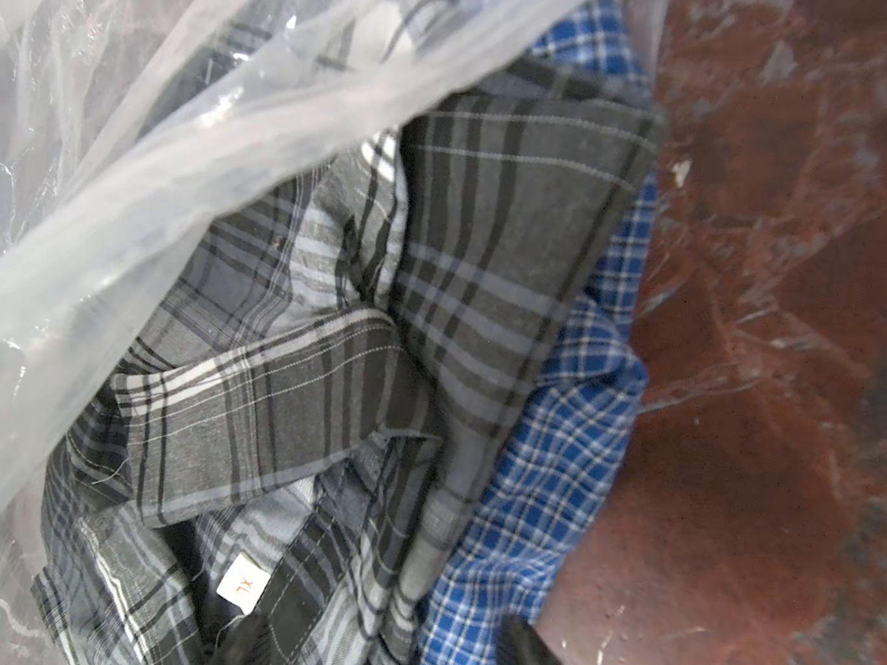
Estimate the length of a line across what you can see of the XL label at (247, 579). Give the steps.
Actual span ≈ 1.9 cm
Edge pixels: (231, 602), (258, 564)
Span in pixels = √((258 − 231)² + (602 − 564)²) = 47 px
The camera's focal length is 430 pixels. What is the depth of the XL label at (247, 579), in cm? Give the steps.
Depth = focal length × actual span ÷ span in pixels = 430 × 1.9 ÷ 47 = 17.4 cm
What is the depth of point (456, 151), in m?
0.117
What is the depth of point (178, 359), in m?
0.175
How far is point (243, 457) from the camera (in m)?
0.149
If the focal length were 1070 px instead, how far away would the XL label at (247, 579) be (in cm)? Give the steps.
Depth = focal length × actual span ÷ span in pixels = 1070 × 1.9 ÷ 47 = 43.3 cm
